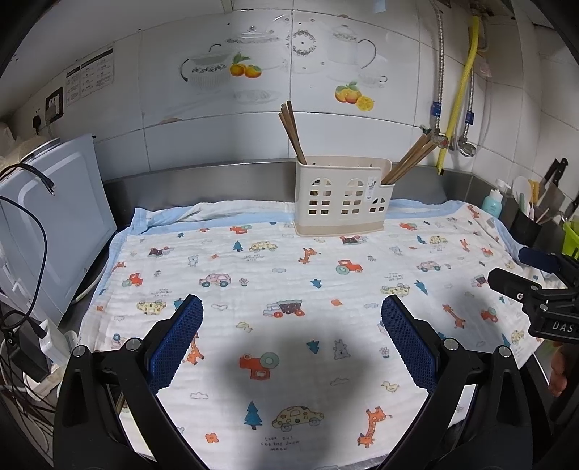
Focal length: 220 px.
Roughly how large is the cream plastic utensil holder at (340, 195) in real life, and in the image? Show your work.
Actual span ≈ 15.6 cm
Edge pixels: (343, 235), (345, 156)
Apparent span = √((345 - 343)² + (235 - 156)²) = 79 px
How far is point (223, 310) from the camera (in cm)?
28.1
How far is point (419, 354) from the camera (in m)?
0.065
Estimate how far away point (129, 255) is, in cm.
35.5
